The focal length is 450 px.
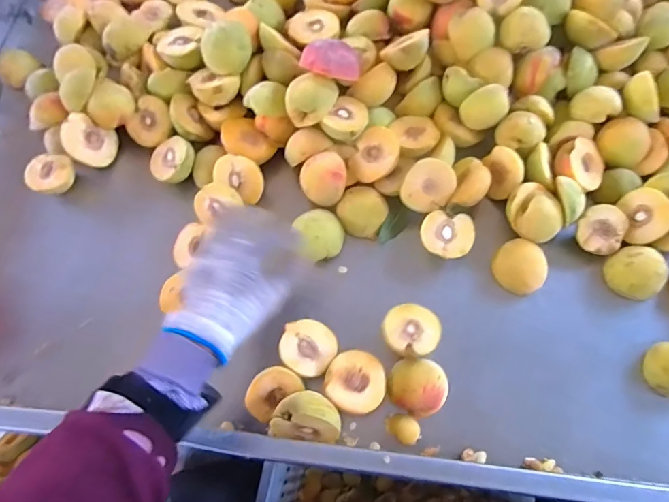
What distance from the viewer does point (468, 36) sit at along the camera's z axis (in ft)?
1.887

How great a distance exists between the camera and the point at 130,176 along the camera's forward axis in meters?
0.650

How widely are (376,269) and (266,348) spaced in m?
0.165

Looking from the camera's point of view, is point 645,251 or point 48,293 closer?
point 645,251

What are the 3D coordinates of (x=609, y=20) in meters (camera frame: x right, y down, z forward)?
(0.362, -0.299, 0.596)

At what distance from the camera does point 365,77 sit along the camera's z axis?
1.926ft

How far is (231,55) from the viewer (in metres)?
0.603

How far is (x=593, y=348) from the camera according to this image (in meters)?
0.489

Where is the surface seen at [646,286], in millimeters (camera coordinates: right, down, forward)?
(363, 41, 491)

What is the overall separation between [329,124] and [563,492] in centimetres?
47.4

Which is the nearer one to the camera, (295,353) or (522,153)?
(295,353)

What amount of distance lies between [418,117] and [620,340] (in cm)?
37.2

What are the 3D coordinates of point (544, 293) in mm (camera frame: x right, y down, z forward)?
(256, 53, 524)

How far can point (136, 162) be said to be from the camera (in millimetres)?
663

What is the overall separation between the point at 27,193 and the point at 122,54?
0.225 meters

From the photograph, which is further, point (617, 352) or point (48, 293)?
point (48, 293)

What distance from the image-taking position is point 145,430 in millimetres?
353

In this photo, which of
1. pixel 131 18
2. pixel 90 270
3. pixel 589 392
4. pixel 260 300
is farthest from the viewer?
pixel 131 18

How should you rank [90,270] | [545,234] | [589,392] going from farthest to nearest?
[90,270] → [545,234] → [589,392]

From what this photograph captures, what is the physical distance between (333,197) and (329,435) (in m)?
0.282

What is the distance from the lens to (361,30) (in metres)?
0.629

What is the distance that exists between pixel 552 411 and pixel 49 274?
0.618 metres

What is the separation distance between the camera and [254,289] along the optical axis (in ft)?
1.391
